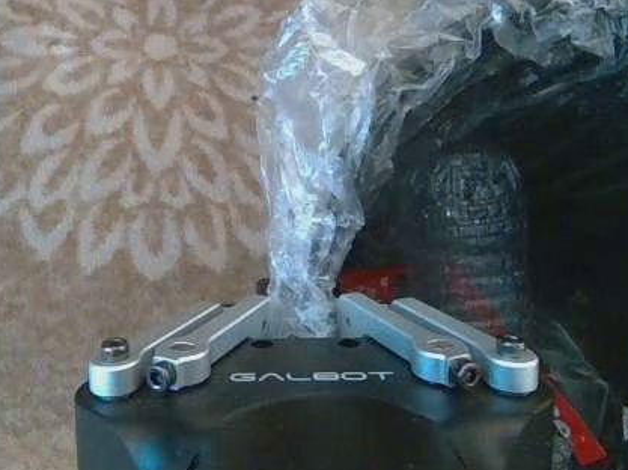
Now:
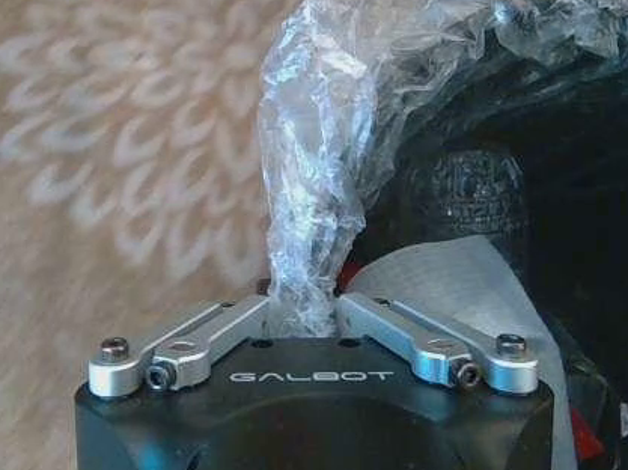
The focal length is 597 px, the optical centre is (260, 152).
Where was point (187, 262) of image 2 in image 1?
[97, 256]
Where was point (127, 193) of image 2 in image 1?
[35, 184]
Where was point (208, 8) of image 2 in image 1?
out of view
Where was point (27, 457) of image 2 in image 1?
out of view
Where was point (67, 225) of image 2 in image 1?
out of view
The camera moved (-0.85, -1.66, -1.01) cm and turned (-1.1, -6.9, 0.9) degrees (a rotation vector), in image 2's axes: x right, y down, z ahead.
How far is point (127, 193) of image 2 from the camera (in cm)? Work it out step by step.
Match in image 1: (35, 184)
Lens distortion: small
Corrected for the turn = (35, 184) rotated by (1.1, 6.9, -0.9) degrees = (114, 174)
Parallax in y = 174 - 193 = -19 px
Pixels from centre = 174 - 152 = 22 px
Depth = (focal length * move down - pixels from centre * move ahead) / parallax = (597 * (-1.66) - 22 * (-1.01)) / (-19) = (-991.02 - (-22.22)) / (-19) = -968.8 / (-19) = 51.0 cm
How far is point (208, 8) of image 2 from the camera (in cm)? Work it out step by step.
Match in image 1: out of view, so can't triangulate
Depth ~ 60.8 cm
